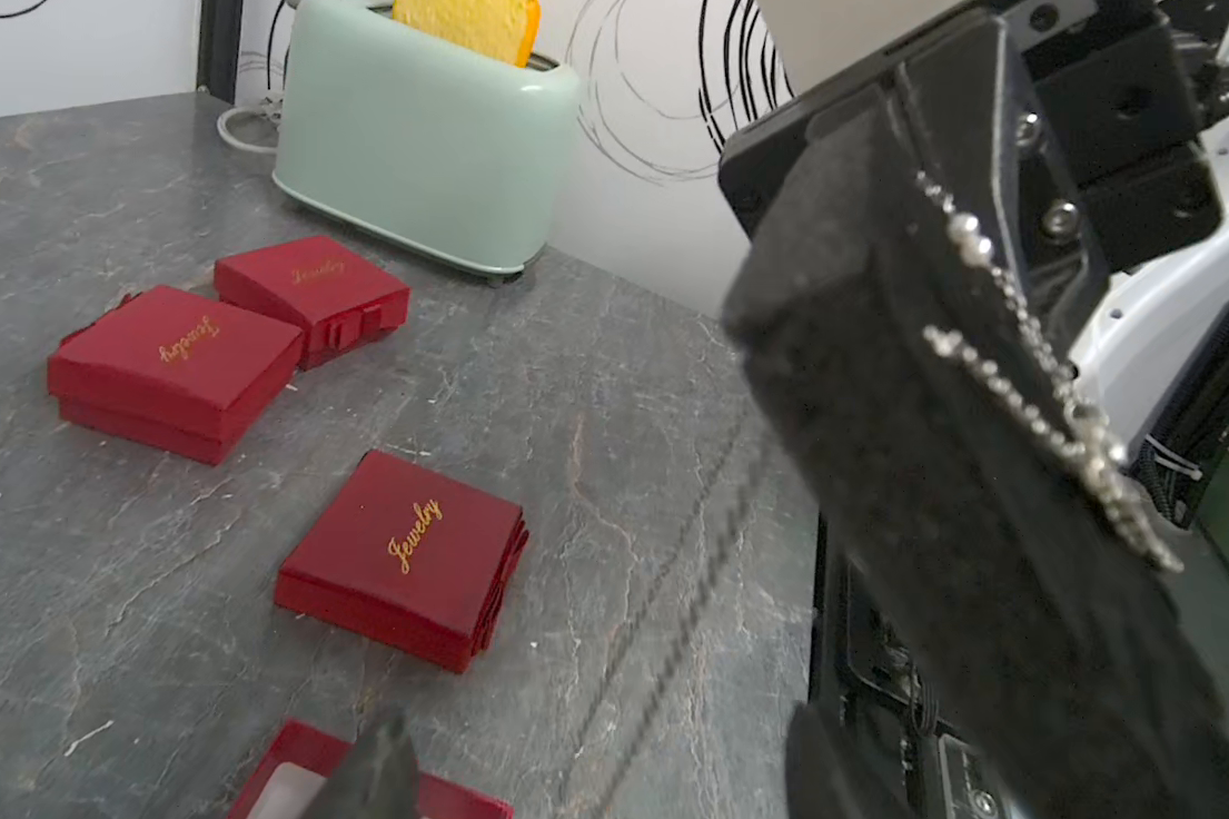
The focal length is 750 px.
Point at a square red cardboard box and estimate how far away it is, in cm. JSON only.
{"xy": [462, 816], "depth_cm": 25.2}
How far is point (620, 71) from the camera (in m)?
0.710
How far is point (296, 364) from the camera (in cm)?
43.0
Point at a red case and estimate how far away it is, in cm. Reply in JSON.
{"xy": [306, 747], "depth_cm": 24.9}
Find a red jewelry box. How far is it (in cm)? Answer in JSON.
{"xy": [402, 565], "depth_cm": 32.6}
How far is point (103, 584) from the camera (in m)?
0.300
